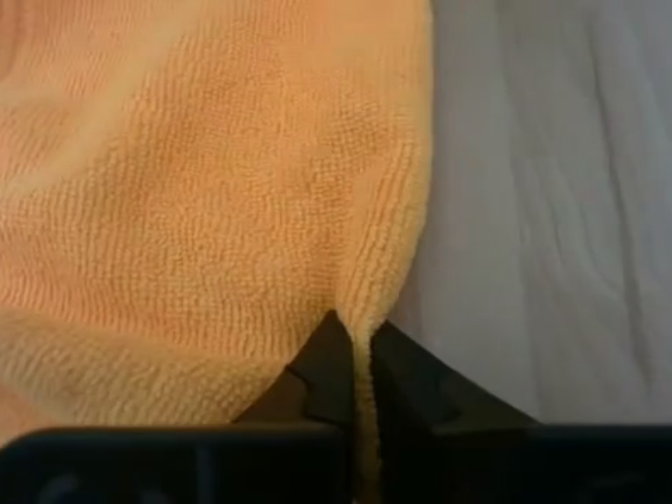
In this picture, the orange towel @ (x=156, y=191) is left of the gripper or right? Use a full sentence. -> The side of the gripper that the orange towel @ (x=156, y=191) is on is the left.
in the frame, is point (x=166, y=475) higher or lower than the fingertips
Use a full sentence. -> In the frame, point (x=166, y=475) appears lower than the fingertips.
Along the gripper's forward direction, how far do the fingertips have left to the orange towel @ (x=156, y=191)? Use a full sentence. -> Along where the gripper points, the separation between its tips and the orange towel @ (x=156, y=191) is 2.8 cm.
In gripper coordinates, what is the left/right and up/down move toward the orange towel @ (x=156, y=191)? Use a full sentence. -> The alignment correction needed for the orange towel @ (x=156, y=191) in the tool frame is 5.4 cm left and 2.9 cm up.
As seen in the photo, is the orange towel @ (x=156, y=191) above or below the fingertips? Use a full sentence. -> The orange towel @ (x=156, y=191) appears above the fingertips in the photo.
